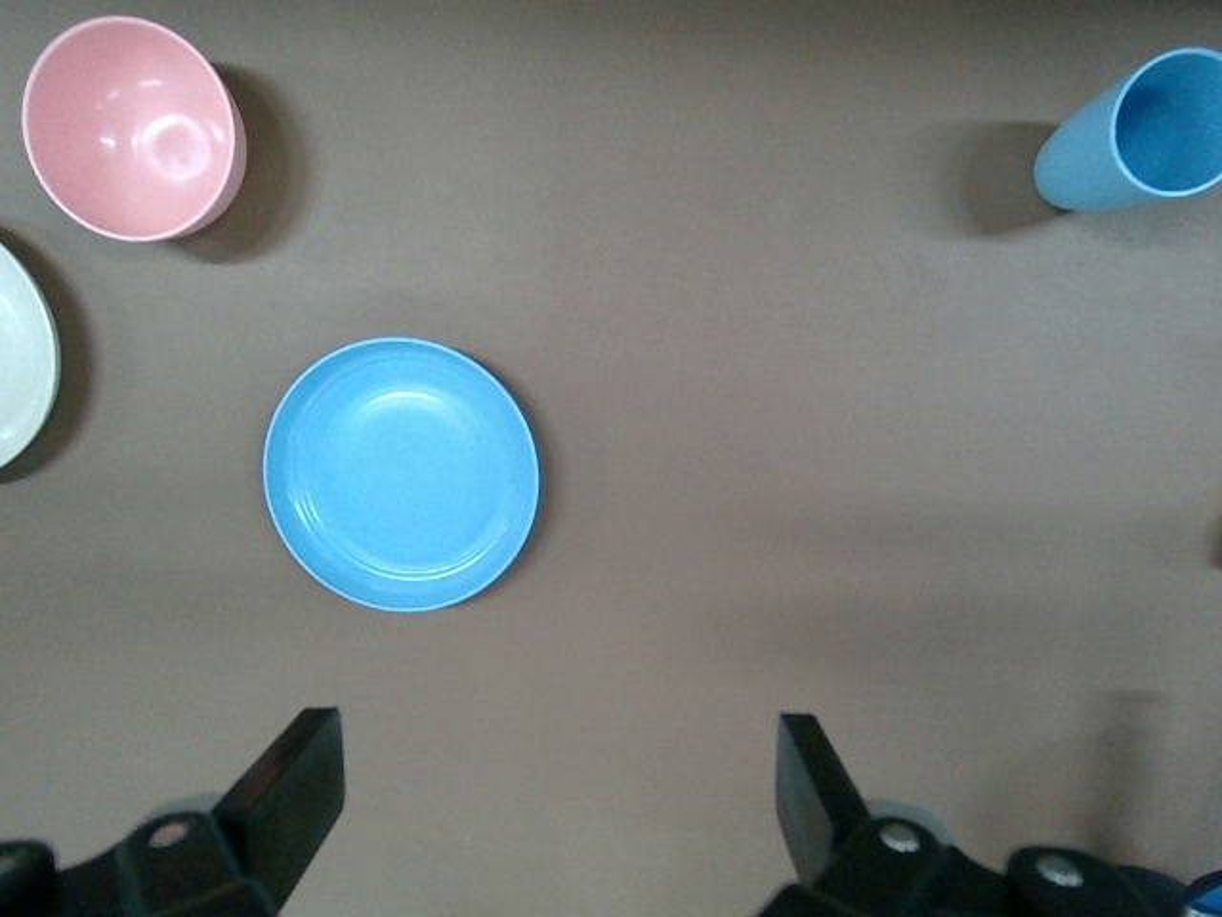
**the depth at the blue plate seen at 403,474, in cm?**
54.4

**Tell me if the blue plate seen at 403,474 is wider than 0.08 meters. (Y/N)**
Y

